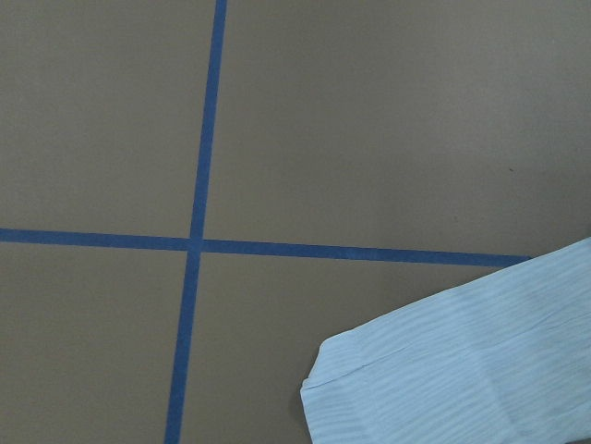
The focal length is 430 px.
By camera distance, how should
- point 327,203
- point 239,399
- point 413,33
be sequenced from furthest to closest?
point 413,33
point 327,203
point 239,399

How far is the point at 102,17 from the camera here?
37.1cm

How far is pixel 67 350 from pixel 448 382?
0.263 metres

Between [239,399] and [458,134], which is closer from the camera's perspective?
[239,399]

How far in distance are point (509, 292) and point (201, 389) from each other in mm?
237

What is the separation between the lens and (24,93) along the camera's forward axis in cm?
34.2

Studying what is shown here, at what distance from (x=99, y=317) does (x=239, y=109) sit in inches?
7.56

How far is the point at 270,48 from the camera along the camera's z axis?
0.376 m

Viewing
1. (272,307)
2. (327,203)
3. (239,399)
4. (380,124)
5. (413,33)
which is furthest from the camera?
(413,33)

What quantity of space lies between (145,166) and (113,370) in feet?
0.491

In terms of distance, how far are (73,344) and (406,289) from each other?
23.9 cm

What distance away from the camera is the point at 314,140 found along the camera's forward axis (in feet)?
1.161

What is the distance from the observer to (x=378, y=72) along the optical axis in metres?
0.379

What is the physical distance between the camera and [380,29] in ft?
1.293

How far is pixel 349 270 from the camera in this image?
32.4cm

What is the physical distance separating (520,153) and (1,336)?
422 millimetres

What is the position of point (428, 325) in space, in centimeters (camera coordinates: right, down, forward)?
(9.7, 7.3, 31.4)

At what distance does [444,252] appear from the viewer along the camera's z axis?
0.336 m

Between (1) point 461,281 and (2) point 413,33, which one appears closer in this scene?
(1) point 461,281

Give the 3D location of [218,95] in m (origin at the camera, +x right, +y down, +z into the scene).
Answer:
(-0.065, -0.107, 0.358)

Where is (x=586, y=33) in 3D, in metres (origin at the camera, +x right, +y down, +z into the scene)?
(0.284, -0.186, 0.416)

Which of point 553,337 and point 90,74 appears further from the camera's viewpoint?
point 90,74

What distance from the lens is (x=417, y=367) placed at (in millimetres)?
305
